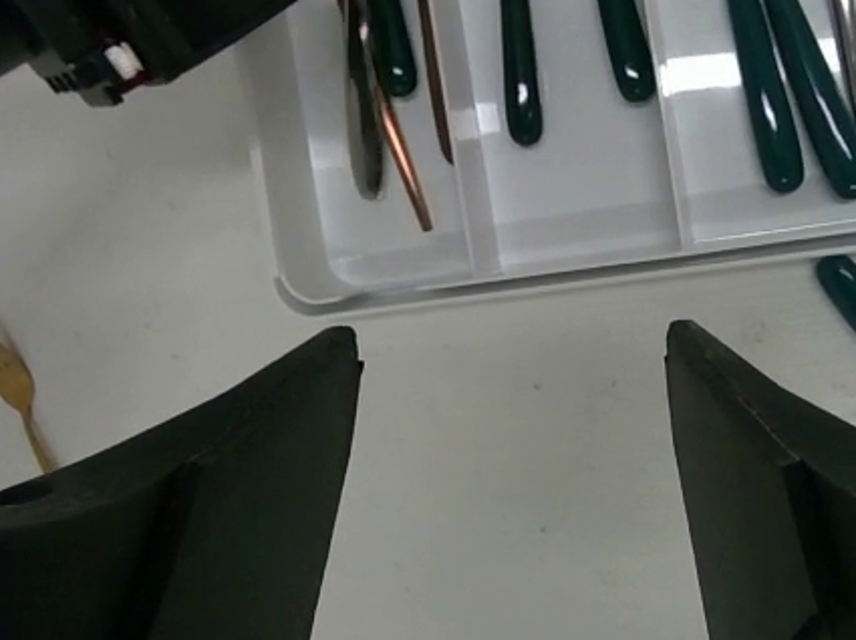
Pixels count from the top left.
the white tray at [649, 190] sideways distance from gripper	right by 1.9 inches
the gold knife at [623, 9] sideways distance from gripper	right by 1.5 inches
the all-gold utensil at [1, 367] sideways distance from gripper	left by 10.7 inches
